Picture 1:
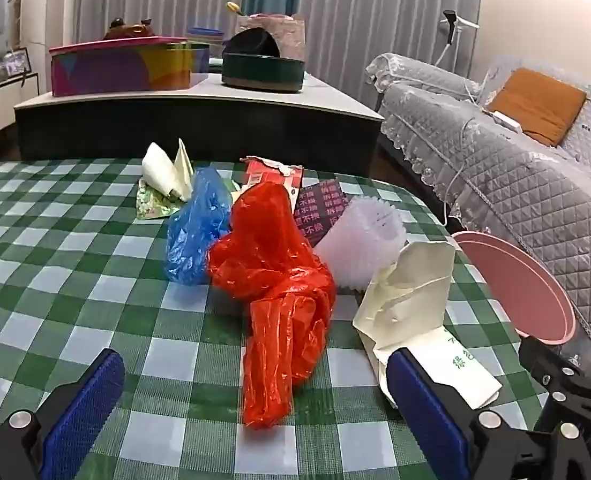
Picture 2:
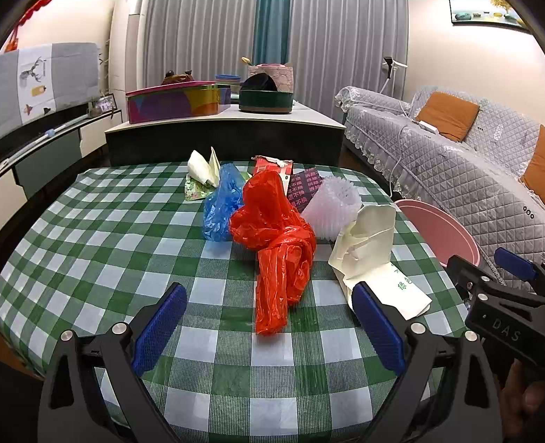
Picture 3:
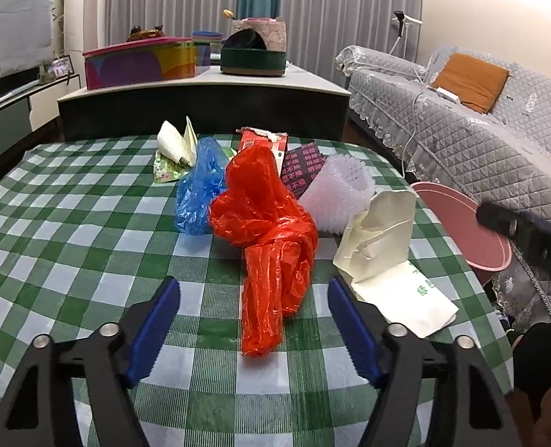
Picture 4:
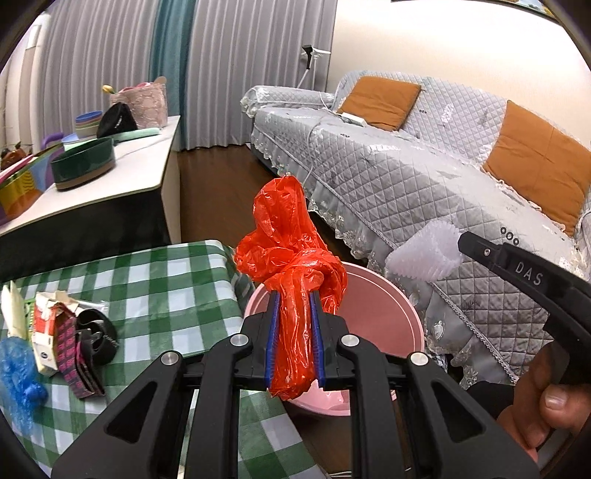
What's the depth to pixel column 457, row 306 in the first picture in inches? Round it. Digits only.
11
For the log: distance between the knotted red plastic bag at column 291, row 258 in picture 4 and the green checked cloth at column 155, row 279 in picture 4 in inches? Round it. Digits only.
8
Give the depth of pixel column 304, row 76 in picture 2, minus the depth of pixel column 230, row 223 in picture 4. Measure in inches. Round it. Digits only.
35
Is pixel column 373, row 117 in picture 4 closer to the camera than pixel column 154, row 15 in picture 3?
Yes.
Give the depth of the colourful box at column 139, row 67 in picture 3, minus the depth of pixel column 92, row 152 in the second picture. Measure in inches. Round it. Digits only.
-30
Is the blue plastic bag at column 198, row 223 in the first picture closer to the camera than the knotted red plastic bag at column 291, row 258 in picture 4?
No.
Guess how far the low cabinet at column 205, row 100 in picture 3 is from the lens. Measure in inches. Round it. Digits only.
15
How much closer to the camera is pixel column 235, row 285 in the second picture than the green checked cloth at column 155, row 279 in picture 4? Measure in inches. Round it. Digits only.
2
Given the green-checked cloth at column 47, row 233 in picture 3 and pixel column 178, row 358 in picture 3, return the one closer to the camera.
pixel column 178, row 358 in picture 3
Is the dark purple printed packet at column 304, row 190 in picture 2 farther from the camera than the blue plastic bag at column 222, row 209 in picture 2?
Yes.
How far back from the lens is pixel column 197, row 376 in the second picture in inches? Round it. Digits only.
5
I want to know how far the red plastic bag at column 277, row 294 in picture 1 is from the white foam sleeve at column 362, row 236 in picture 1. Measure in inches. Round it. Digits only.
3
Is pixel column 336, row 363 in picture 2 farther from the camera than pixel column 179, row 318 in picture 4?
No.
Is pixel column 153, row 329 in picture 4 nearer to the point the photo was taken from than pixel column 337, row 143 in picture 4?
Yes.
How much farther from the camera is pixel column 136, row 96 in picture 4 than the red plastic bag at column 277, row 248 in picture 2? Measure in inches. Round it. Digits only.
13
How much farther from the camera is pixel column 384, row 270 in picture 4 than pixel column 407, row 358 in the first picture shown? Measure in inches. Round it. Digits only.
21
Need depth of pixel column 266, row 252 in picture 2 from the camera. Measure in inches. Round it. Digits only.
7
